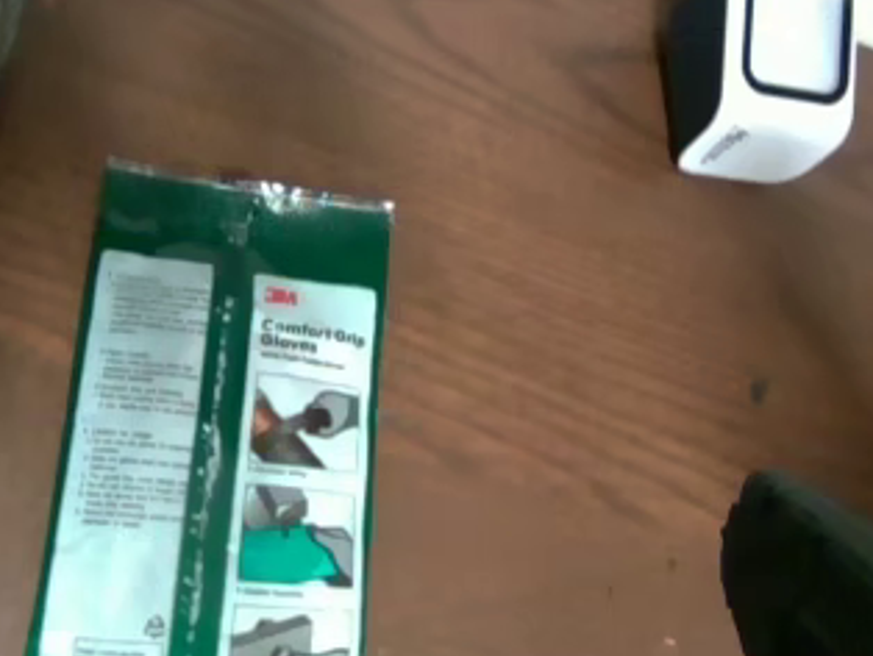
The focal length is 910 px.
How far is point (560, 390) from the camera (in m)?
0.461
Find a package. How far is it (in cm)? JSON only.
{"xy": [201, 596], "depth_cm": 37.7}
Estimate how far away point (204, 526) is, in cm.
38.8
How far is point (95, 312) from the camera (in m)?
0.406
